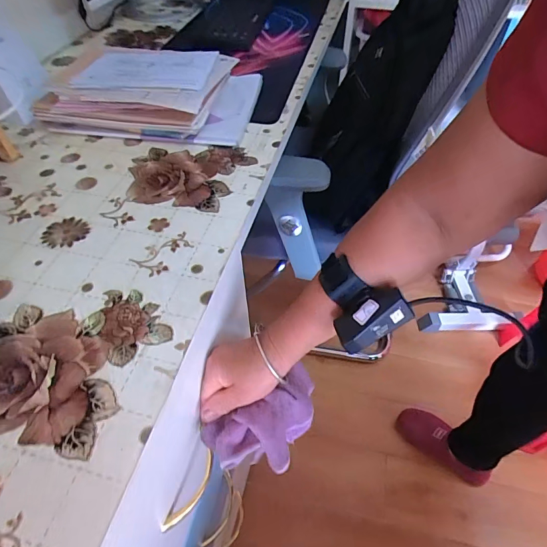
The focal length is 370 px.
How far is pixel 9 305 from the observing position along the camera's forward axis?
373mm

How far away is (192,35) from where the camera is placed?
0.817 metres

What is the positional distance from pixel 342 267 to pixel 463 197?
0.122 metres

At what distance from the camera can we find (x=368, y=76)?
781 millimetres

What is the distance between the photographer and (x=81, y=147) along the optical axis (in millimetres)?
544

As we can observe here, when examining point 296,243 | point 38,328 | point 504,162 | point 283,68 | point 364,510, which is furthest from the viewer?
point 364,510

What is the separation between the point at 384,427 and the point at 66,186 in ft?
3.086

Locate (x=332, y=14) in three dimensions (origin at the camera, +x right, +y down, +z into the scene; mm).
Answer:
(148, -645, 934)

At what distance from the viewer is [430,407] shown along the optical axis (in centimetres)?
101.3

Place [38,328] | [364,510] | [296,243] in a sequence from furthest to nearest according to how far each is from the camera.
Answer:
[364,510] > [296,243] > [38,328]

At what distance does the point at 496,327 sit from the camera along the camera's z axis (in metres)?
1.169

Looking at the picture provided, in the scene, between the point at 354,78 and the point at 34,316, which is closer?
the point at 34,316

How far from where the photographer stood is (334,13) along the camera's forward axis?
0.935 metres

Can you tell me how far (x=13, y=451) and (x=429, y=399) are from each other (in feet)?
3.302

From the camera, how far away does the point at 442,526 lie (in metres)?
0.862

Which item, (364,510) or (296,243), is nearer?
(296,243)

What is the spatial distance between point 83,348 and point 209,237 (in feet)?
0.570

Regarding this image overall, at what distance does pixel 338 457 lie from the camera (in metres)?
0.962

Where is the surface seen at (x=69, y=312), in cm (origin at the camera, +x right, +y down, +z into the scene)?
(-20.0, 3.8, 36.7)

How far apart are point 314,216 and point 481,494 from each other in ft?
2.553

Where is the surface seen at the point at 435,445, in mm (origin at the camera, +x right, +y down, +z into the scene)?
(403, 428, 934)

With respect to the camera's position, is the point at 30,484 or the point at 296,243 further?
the point at 296,243

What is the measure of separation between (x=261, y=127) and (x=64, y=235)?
32.6cm
